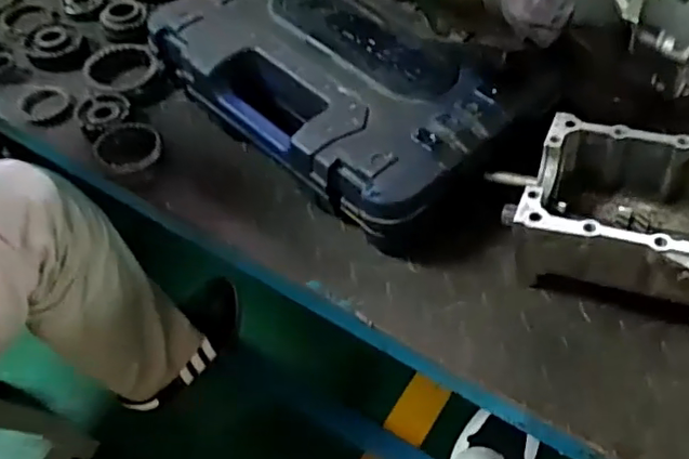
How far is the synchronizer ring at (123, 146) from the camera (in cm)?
62.6
